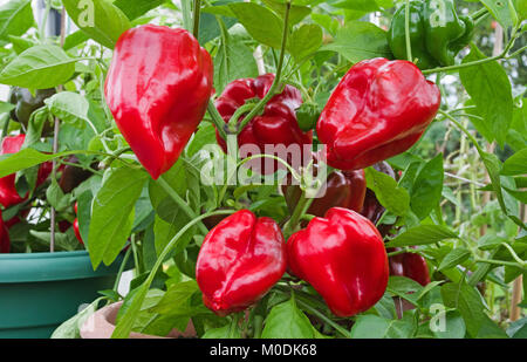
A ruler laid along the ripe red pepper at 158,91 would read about 10.1 cm.
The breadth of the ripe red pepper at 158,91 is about 7.0 cm.
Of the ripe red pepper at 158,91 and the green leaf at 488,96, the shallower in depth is the ripe red pepper.
